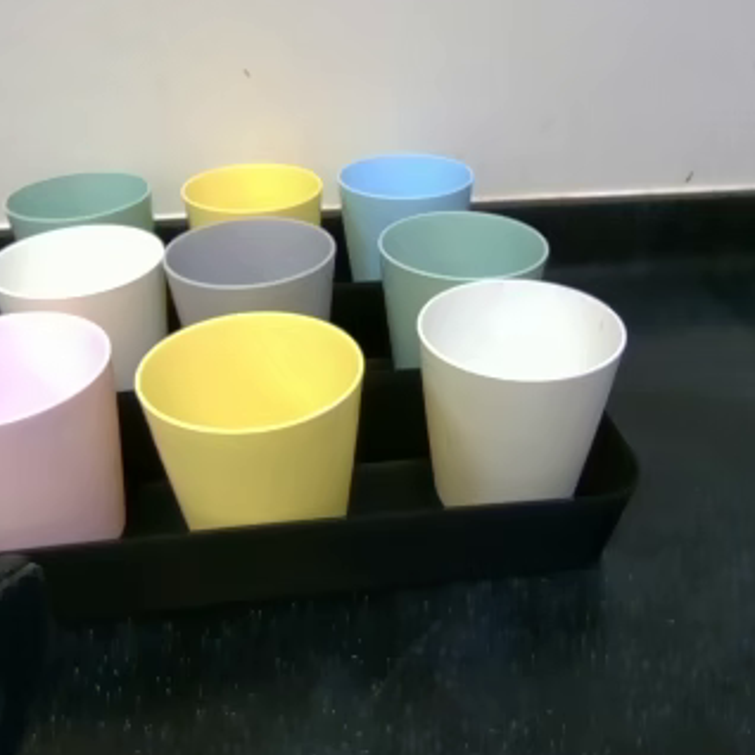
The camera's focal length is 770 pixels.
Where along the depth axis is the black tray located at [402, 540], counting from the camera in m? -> Approximately 0.269 m.
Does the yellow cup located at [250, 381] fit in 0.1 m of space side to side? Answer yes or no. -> yes
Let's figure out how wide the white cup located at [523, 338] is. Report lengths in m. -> 0.063 m wide.
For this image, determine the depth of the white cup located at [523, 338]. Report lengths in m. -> Depth: 0.306 m.
